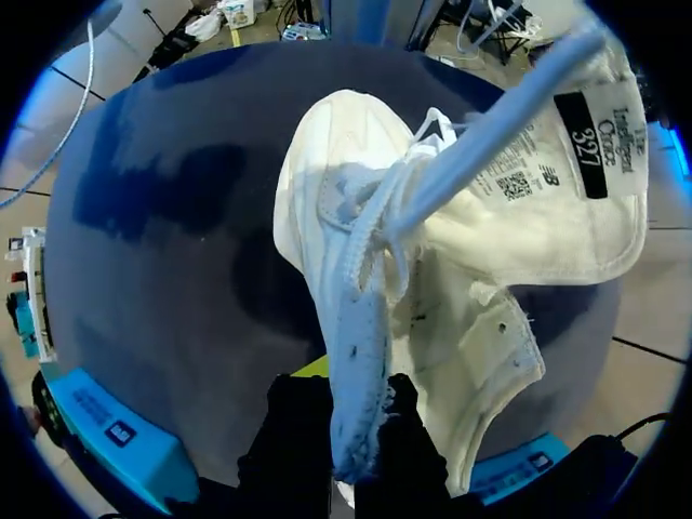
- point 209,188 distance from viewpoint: 21.4 centimetres
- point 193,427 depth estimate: 22.5 centimetres
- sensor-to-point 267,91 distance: 21.0 centimetres
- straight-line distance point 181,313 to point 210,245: 9.2 centimetres
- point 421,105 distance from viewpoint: 21.7 centimetres
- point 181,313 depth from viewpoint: 21.8 centimetres
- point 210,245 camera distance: 21.7 centimetres
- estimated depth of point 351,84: 21.3 centimetres
